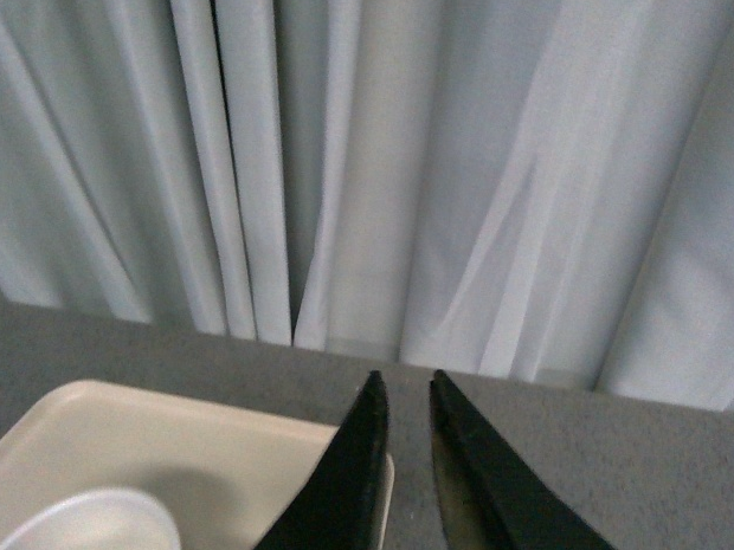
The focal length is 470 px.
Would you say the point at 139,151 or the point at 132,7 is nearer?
the point at 132,7

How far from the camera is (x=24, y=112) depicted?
374 millimetres

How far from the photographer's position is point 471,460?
0.07 metres

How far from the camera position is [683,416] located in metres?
0.41

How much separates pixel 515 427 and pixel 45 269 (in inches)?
20.33

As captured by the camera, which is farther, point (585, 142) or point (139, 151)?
point (139, 151)

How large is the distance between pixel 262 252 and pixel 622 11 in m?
0.31

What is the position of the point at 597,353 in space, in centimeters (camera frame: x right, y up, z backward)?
(21.8, -7.4, -44.4)

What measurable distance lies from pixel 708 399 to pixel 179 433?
1.503ft

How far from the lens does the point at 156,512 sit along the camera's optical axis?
244 millimetres

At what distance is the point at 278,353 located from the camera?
1.578 feet

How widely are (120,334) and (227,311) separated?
0.426ft

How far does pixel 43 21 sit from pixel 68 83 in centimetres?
4.4

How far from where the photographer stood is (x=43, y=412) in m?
0.41

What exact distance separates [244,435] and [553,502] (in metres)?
0.37

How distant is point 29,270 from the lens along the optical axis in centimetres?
50.8

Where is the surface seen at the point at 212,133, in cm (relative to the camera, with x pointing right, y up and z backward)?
(-11.7, 10.7, -35.5)

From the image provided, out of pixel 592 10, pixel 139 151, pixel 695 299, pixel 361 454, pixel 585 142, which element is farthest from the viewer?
pixel 139 151

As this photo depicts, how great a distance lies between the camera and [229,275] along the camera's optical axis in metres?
0.44

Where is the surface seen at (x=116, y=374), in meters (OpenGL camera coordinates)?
(-0.243, -0.097, -0.454)

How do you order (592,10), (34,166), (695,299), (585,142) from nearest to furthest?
(592,10) < (585,142) < (695,299) < (34,166)

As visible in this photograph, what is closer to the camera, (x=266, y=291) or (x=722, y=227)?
(x=722, y=227)

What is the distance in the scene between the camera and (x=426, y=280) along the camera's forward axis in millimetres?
399
